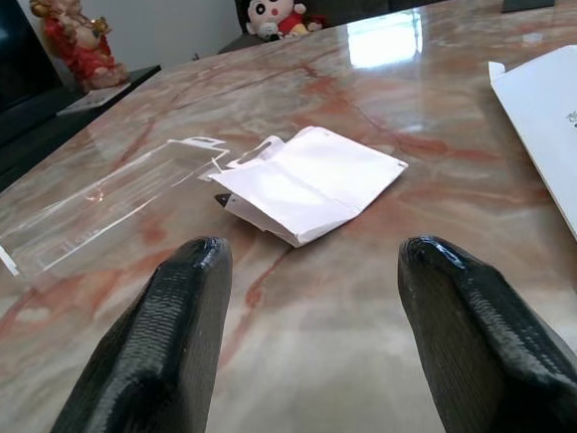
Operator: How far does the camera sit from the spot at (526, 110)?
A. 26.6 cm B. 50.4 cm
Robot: A. 26.6 cm
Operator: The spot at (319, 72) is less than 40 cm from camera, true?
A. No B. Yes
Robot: A. No
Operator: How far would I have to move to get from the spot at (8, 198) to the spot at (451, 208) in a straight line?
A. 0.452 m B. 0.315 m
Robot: A. 0.452 m
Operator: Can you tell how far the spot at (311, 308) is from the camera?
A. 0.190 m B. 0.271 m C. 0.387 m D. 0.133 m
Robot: A. 0.190 m
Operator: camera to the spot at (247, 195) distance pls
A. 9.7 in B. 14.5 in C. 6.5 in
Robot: A. 9.7 in
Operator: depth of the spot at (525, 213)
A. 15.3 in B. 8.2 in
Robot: B. 8.2 in
